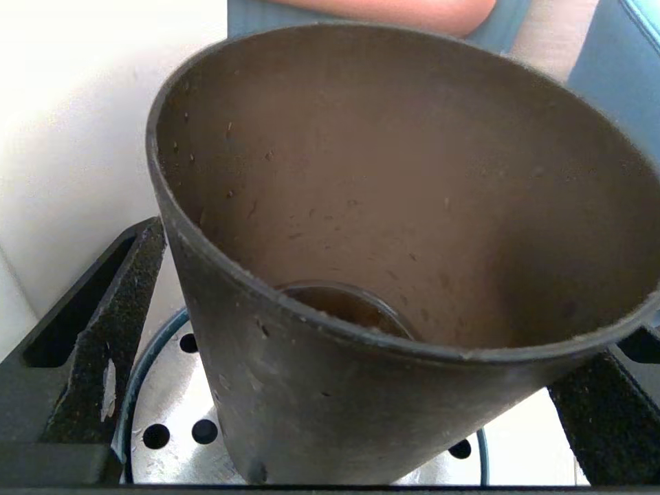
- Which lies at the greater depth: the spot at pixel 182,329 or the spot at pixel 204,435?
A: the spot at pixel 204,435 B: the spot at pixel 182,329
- B
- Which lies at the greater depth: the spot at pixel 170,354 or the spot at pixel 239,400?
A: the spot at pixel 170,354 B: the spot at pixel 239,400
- A
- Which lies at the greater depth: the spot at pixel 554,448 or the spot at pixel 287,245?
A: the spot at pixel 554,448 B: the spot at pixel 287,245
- A
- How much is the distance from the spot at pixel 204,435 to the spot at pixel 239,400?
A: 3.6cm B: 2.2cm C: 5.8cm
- C
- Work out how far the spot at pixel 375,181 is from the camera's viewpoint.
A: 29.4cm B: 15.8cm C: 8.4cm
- B
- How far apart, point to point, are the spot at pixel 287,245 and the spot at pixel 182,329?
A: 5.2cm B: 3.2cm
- A
